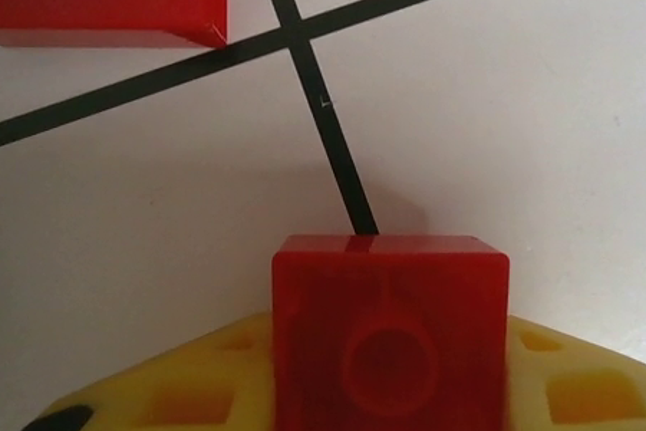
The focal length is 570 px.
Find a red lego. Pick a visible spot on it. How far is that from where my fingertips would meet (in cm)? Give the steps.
Where the fingertips would meet: pixel (377, 346), depth: about 9.4 cm
Red lego: pixel (389, 326), depth: about 6.9 cm
Ahead = object depth - fingertip depth = 6.9 - 9.4 = -2.5 cm
Right of the fingertips: about 0.1 cm
Down from the fingertips: about -1.1 cm
Straight-line distance = sqrt(ahead^2 + right^2 + down^2) = sqrt((-2.5)^2 + 0.1^2 + (-1.1)^2) = 2.7 cm
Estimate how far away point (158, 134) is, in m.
0.10
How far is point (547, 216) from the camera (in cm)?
10.4
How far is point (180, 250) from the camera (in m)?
0.10
